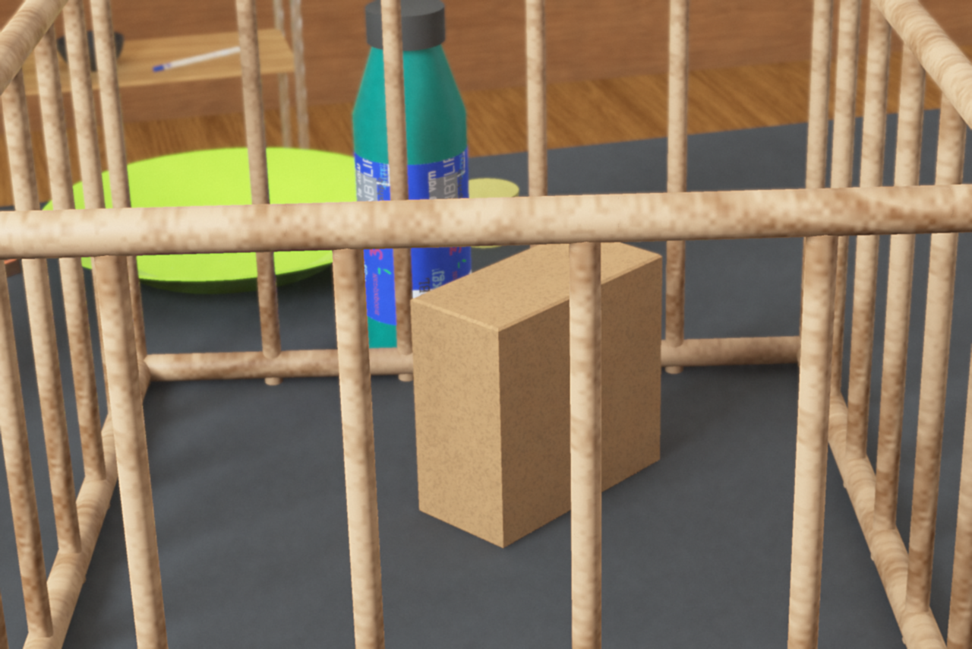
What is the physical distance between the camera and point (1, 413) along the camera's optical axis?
544 mm

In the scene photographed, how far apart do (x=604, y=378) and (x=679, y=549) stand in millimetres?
62

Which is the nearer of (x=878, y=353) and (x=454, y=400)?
(x=454, y=400)

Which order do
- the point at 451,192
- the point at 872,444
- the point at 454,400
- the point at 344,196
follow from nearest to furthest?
the point at 454,400, the point at 872,444, the point at 451,192, the point at 344,196

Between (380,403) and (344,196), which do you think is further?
(344,196)

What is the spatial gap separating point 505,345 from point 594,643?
162 millimetres

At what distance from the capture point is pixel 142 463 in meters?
0.44

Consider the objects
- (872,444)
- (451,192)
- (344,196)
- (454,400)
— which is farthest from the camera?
(344,196)

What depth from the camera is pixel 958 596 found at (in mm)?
516

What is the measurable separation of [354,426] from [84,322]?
0.739 feet

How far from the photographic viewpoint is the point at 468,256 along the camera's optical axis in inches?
30.31

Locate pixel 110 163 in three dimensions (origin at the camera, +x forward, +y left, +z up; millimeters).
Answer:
(718, 137, 59)

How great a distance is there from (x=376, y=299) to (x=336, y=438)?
76 mm

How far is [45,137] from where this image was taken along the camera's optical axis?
613mm

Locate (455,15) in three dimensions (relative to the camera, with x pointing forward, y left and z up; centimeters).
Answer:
(419.1, 6.6, 65.8)

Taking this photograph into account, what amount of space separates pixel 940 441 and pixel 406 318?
25.1 cm

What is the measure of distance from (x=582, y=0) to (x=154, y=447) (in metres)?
3.63

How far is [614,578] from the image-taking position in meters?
0.62

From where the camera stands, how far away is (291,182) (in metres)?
0.93

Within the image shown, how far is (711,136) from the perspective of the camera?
3.331 ft

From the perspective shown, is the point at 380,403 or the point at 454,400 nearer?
the point at 454,400

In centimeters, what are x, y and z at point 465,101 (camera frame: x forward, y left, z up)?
(419.7, 4.5, 47.6)

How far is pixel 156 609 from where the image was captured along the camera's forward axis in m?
0.46
